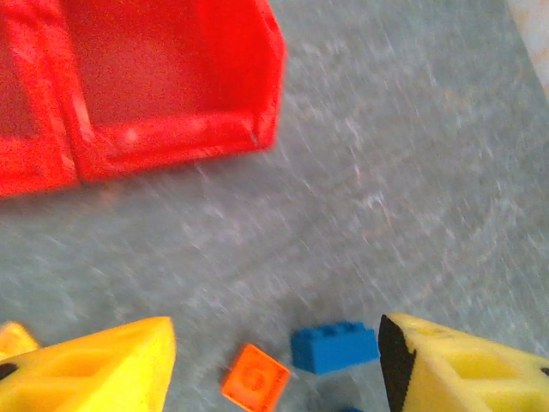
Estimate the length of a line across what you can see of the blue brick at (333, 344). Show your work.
Physical size ~ 2.8 cm
Endpoints: (330, 324), (337, 370)
Size in pixels = sqrt((337 - 330)**2 + (370 - 324)**2) = 47 px
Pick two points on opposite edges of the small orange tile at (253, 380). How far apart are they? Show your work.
Physical size ~ 3.5 cm
Endpoints: (231, 366), (279, 396)
Size in pixels = sqrt((279 - 231)**2 + (396 - 366)**2) = 57 px
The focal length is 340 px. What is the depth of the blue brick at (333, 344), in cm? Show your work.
Depth = focal length * physical size / size in pixels = 340 * 2.8 / 47 = 20.3 cm
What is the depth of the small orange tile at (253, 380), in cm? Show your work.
Depth = focal length * physical size / size in pixels = 340 * 3.5 / 57 = 20.9 cm
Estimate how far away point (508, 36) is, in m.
0.468
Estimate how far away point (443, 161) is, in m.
0.342
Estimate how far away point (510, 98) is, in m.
0.427
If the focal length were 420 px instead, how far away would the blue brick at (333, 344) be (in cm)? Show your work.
Depth = focal length * physical size / size in pixels = 420 * 2.8 / 47 = 25.0 cm
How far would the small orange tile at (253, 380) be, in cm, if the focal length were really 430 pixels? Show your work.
Depth = focal length * physical size / size in pixels = 430 * 3.5 / 57 = 26.4 cm
